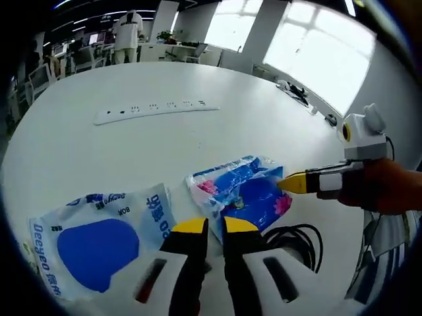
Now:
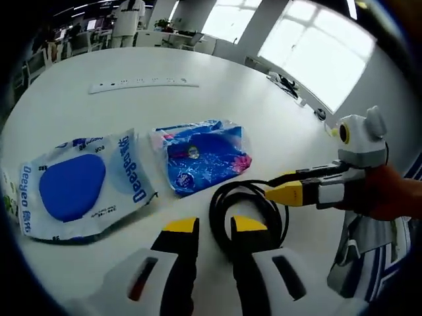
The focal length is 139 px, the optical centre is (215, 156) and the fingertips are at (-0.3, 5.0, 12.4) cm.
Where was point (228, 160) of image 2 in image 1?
[270, 204]
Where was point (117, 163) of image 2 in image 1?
[151, 229]
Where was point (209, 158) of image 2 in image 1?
[253, 205]
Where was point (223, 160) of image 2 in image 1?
[266, 204]
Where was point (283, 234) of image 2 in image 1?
[317, 267]
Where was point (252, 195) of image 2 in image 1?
[293, 237]
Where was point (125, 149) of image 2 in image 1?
[159, 213]
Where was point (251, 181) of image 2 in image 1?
[296, 226]
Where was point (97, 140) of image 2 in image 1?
[118, 199]
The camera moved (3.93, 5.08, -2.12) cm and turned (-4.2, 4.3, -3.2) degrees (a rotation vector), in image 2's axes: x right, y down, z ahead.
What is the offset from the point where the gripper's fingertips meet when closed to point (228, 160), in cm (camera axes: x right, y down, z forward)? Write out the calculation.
In image 1: (270, 204)
Lens distortion: too large to triangulate
Estimated depth ≈ 20.0 cm
Right of the camera = (x - centre x) * depth / focal length = (228 - 215) * 20.0 / 139 = 1.9 cm
Down from the camera = (y - centre y) * depth / focal length = (160 - 156) * 20.0 / 139 = 0.6 cm
Offset = (right, down, depth) - fingertips = (1.9, 0.6, 20.0) - (-0.3, 5.0, 12.4) = (2.2, -4.4, 7.6) cm
Is that point where the fingertips would close? no
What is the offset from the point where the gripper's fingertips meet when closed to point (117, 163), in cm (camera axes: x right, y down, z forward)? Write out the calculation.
In image 1: (151, 229)
Lens distortion: too large to triangulate
Estimated depth ≈ 13.0 cm
Right of the camera ≈ -11.2 cm
Down from the camera ≈ 0.8 cm
Offset = (right, down, depth) - fingertips = (-11.2, 0.8, 13.0) - (-0.3, 5.0, 12.4) = (-10.9, -4.2, 0.6) cm
Is that point where the fingertips would close? no
